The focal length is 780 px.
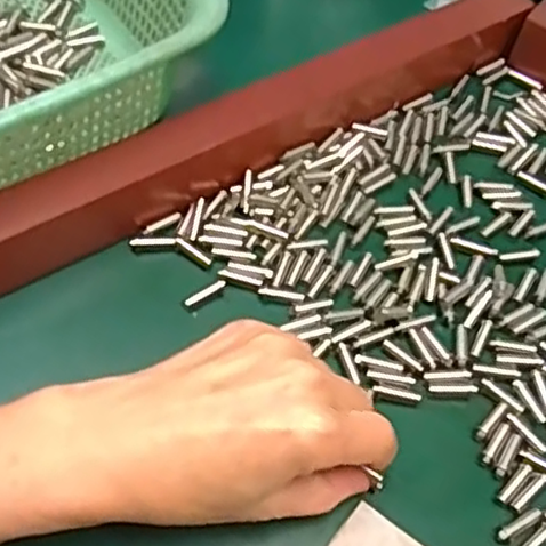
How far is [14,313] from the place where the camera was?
348 mm

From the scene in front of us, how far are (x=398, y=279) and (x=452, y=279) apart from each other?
1.01 inches

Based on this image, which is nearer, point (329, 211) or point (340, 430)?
point (340, 430)

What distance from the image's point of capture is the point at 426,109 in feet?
1.426

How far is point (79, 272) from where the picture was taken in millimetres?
362

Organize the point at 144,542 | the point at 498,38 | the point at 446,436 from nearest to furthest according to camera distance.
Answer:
1. the point at 144,542
2. the point at 446,436
3. the point at 498,38

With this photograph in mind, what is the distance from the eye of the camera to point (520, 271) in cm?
37.9

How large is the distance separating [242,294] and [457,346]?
0.330 feet

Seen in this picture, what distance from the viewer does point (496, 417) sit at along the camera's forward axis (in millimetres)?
333

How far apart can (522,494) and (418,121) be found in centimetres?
20.7

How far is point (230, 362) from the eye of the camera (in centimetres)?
27.1

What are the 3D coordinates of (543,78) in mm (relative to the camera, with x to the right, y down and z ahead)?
(155, -112, 454)

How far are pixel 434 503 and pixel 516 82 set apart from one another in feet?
0.854

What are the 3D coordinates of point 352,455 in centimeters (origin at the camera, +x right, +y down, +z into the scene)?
(2.7, 6.3, 26.8)

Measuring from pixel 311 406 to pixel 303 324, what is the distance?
9.7cm

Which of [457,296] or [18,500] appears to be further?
[457,296]

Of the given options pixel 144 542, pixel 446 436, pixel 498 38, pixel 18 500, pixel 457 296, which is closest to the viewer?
pixel 18 500

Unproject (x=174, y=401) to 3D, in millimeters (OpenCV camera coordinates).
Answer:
(-34, 44, 263)

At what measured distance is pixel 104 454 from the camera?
0.835 feet

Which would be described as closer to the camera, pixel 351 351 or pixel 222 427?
pixel 222 427

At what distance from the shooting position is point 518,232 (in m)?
0.393

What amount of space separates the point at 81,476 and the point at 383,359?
14.9 cm

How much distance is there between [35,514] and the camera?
0.249m
